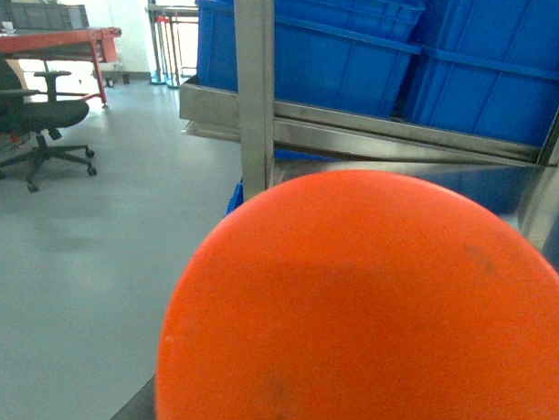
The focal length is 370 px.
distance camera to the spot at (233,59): 0.77 metres
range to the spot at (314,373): 0.06 metres
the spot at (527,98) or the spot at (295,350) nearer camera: The spot at (295,350)
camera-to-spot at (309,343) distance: 0.06 metres
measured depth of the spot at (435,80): 0.75 metres
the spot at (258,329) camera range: 0.06 metres
